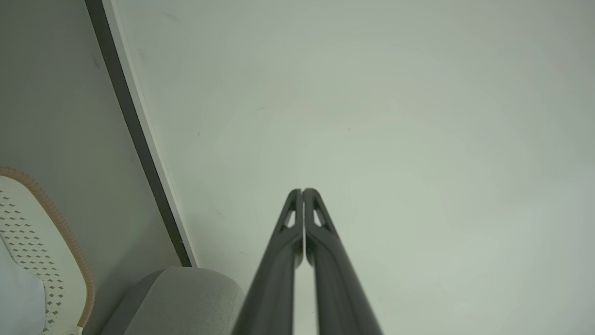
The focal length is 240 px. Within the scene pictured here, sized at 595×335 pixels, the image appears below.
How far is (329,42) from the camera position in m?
0.55

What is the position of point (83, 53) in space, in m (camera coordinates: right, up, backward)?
(-0.486, 0.260, -0.521)

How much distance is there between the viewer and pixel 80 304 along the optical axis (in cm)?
36.9

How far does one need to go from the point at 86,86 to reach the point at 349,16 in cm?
62.0

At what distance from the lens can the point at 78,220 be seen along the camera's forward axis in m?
0.51

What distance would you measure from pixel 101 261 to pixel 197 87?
1.665 ft

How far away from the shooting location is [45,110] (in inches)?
17.43

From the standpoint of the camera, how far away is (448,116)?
0.62m

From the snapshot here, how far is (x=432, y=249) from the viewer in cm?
85.3

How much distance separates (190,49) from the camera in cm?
56.6

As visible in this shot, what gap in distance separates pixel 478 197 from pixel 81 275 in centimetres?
101.0

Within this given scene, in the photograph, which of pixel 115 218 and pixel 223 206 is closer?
pixel 115 218

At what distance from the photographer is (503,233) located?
31.37 inches

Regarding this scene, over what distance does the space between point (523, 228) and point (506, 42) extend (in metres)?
0.64

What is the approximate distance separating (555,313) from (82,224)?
192.0 centimetres

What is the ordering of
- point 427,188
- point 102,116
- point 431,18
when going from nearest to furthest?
point 431,18 < point 102,116 < point 427,188

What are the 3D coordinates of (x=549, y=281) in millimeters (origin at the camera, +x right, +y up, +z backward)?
(1072, -482, -915)

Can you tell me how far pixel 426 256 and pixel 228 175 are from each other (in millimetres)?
788

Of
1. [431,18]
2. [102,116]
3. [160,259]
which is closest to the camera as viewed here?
[431,18]

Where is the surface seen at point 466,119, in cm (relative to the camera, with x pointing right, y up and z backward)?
(44.9, 12.8, -61.8)

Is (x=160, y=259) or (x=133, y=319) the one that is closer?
(x=133, y=319)

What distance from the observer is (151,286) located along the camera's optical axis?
0.61 metres

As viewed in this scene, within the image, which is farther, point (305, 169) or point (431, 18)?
point (305, 169)
